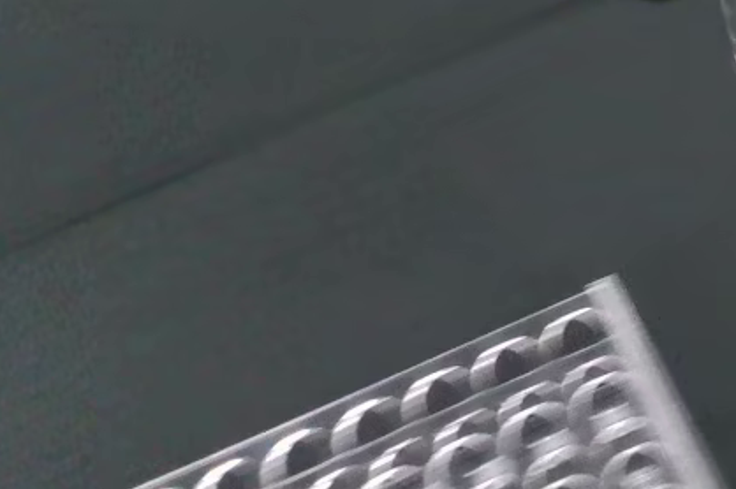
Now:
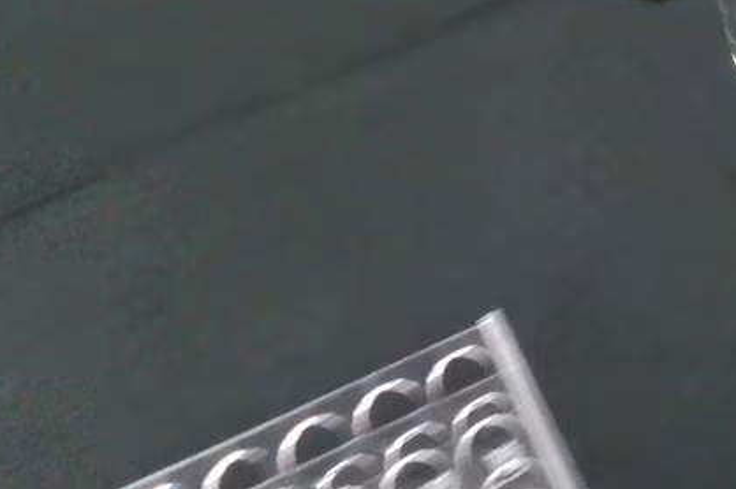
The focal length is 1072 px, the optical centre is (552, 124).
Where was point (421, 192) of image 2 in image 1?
[531, 164]
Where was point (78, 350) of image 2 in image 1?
[212, 311]
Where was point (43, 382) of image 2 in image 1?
[180, 340]
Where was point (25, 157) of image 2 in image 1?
[156, 133]
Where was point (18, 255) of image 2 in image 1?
[153, 223]
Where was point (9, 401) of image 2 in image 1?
[149, 358]
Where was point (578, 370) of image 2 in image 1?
[689, 331]
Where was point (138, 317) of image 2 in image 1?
[267, 280]
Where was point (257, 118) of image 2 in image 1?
[373, 95]
